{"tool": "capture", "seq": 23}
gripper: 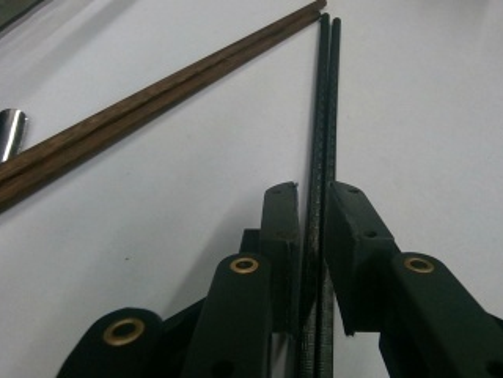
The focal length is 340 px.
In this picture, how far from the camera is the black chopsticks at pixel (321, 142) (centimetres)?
14.1cm
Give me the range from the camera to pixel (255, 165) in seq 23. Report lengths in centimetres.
13.5cm
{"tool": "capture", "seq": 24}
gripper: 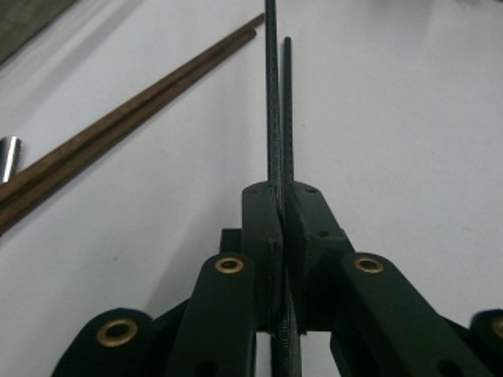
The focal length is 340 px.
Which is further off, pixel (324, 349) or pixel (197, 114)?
pixel (197, 114)
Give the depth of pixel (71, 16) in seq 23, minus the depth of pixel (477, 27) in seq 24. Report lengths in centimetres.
-7.3cm
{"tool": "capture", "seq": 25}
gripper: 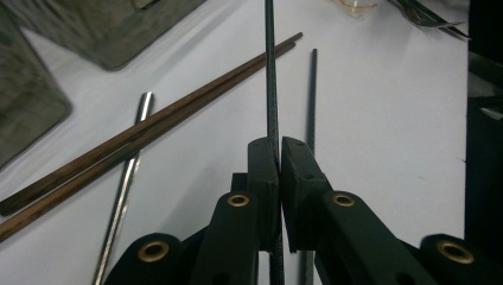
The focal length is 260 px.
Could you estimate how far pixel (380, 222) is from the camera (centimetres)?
6.2cm
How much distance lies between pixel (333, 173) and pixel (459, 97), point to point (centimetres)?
16.0cm
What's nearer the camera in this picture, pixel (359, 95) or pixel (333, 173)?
pixel (333, 173)
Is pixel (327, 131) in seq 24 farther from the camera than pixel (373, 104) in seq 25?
no
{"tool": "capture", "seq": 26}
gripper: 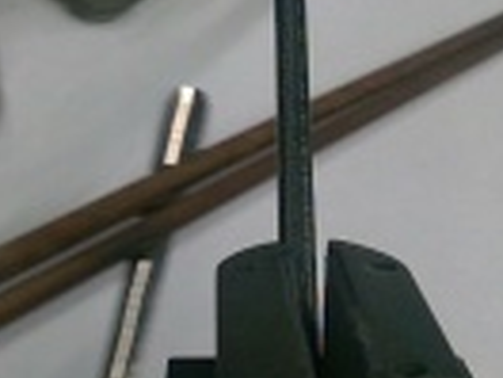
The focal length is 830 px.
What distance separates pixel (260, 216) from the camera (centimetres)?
20.7cm
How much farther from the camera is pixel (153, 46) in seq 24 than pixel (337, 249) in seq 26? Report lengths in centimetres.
8.4cm
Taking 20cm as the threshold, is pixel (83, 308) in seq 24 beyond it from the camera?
no
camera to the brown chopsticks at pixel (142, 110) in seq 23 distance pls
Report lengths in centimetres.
14.2cm
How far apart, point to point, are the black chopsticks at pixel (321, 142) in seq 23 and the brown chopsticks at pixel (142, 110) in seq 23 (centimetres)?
7.4cm
